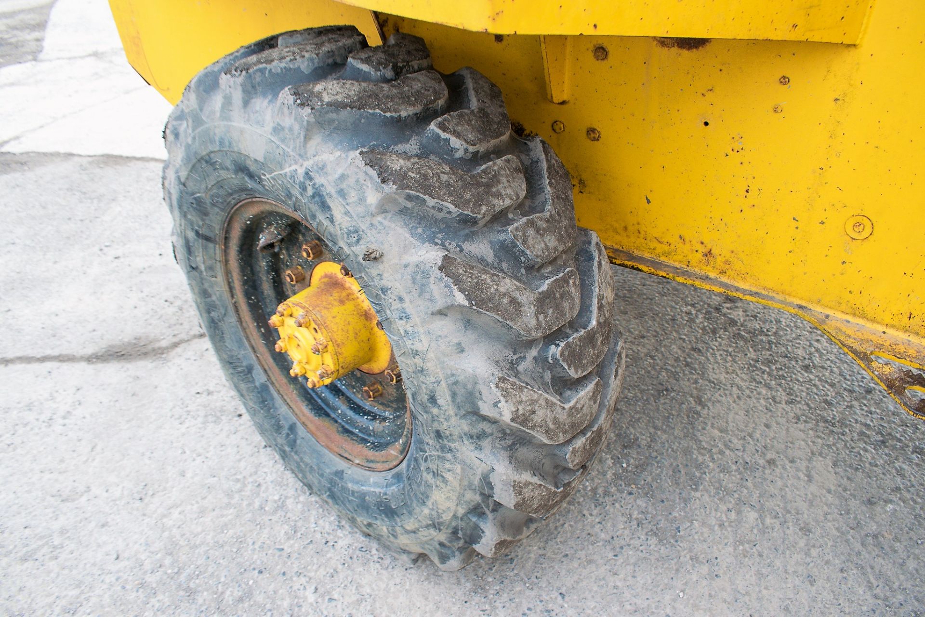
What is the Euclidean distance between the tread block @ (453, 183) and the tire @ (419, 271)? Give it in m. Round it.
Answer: 0.13 meters
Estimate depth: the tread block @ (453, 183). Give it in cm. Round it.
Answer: 130 centimeters
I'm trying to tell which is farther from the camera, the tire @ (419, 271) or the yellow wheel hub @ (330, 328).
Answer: the yellow wheel hub
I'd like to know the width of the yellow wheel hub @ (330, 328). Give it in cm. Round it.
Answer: 20 centimeters
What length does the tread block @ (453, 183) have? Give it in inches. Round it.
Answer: 9 inches
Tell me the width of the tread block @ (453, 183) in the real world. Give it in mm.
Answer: 61 millimeters
